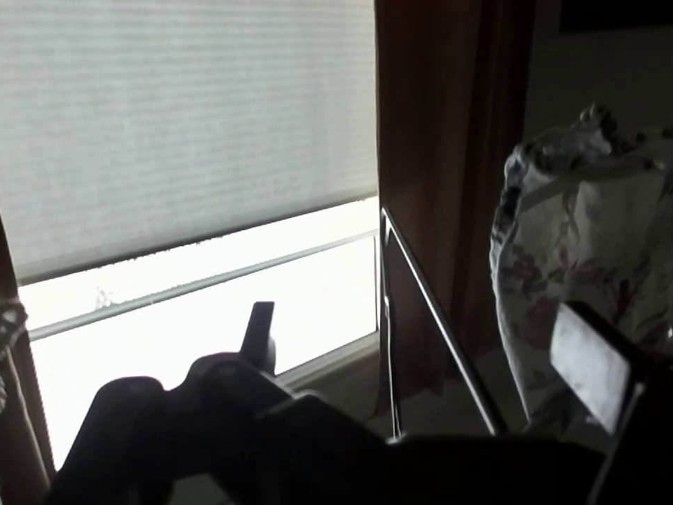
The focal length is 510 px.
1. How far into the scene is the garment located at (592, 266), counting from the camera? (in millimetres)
~437 mm
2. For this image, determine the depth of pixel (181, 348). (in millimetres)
~1300 mm
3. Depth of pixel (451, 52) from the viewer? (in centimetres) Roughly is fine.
~132 cm
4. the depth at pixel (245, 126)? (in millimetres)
~1172 mm
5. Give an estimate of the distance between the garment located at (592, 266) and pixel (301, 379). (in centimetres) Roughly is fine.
~124 cm
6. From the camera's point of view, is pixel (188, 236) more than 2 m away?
no
